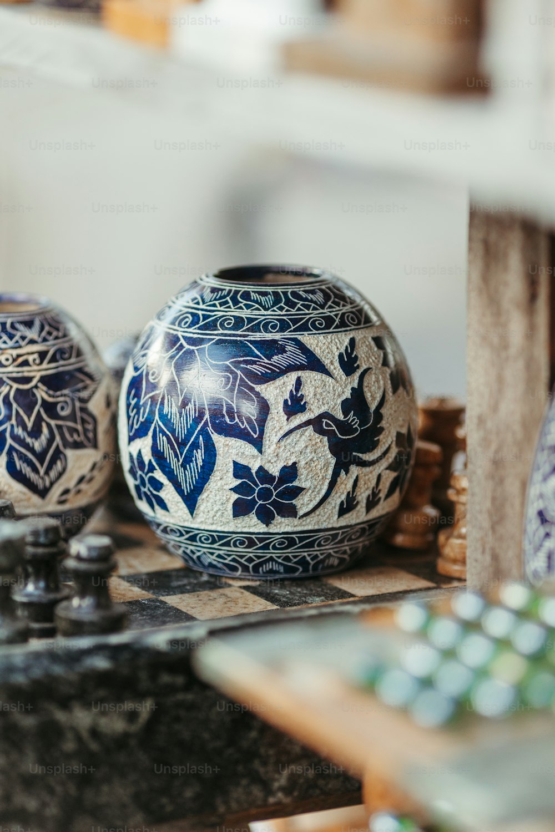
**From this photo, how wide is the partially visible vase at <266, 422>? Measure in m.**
0.118 m.

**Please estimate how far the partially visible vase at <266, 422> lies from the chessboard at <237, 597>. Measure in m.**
0.076 m.

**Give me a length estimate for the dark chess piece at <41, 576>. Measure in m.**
0.045 m.

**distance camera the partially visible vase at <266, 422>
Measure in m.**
0.707 m.

